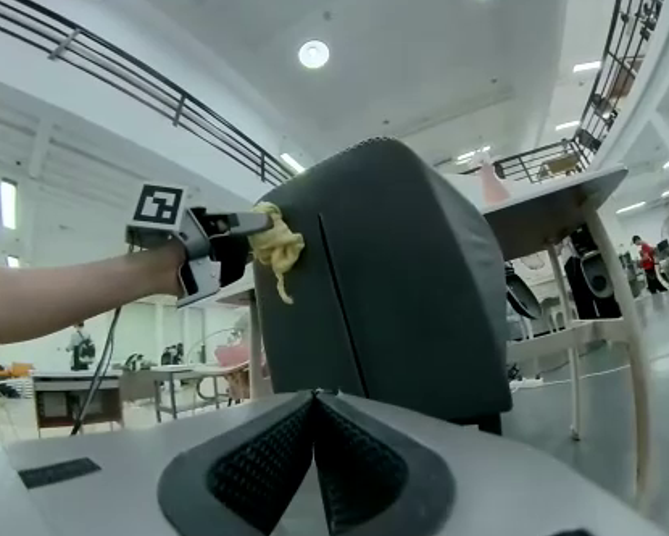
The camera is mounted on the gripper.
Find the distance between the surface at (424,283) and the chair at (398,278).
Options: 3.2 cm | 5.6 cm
3.2 cm
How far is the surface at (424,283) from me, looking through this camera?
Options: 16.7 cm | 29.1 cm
29.1 cm
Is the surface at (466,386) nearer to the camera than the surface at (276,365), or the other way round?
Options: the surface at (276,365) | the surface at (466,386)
the surface at (466,386)
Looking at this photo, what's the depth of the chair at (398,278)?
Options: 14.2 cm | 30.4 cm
30.4 cm
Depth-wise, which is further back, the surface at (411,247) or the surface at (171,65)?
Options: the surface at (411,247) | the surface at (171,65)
the surface at (171,65)
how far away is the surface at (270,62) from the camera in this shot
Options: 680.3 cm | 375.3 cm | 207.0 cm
375.3 cm
